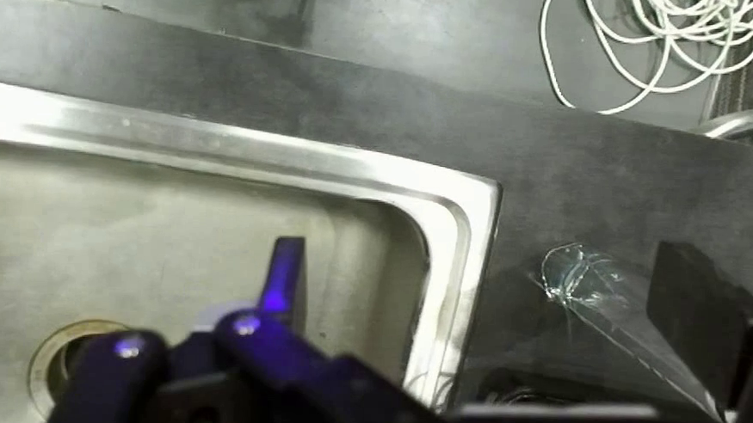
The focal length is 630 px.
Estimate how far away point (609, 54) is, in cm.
138.3
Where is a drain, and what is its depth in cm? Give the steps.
Pixel: (56, 356)
Edge pixels: (29, 395), (99, 320)
Size in pixels = sqrt((99 - 29)^2 + (395 - 320)^2) = 103 px
True size: about 9.2 cm
Depth = focal length * true size / size in pixels = 630 * 9.2 / 103 = 56.3 cm
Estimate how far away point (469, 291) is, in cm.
46.6
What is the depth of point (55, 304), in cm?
54.7
